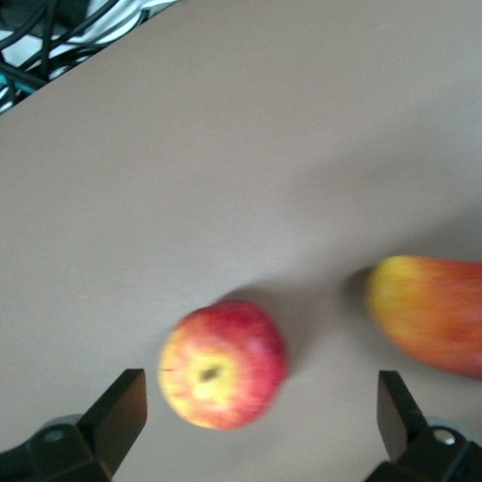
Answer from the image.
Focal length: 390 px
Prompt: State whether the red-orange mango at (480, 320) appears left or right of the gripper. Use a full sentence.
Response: The red-orange mango at (480, 320) is positioned to the gripper's right.

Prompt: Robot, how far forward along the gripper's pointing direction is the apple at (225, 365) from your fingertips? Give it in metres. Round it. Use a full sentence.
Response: Along where the gripper points, the separation between its tips and the apple at (225, 365) is 0.04 m.

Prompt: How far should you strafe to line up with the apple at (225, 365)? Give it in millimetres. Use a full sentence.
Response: The off-center distance of the apple at (225, 365) from the gripper centerline is 22 mm to the left.

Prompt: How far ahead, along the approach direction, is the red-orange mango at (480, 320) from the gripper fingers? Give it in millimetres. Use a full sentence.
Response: The forward offset of the red-orange mango at (480, 320) from the gripper's fingertips along the gripper's axis is 36 mm.

